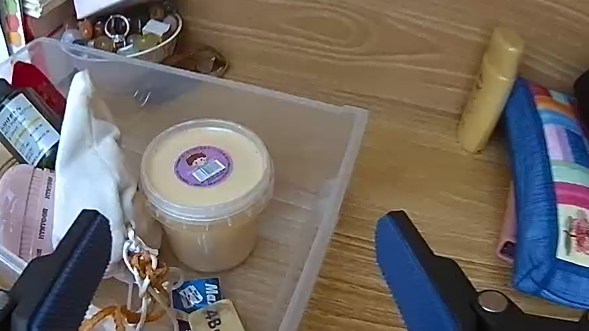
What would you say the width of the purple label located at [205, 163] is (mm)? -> around 29 mm
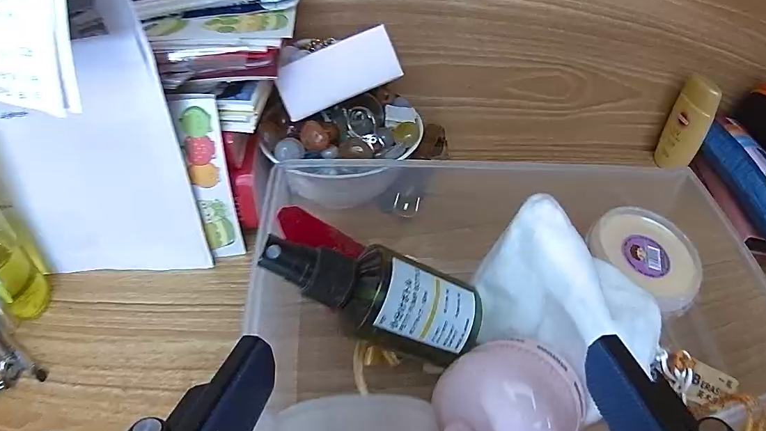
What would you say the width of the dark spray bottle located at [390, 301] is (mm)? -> around 37 mm
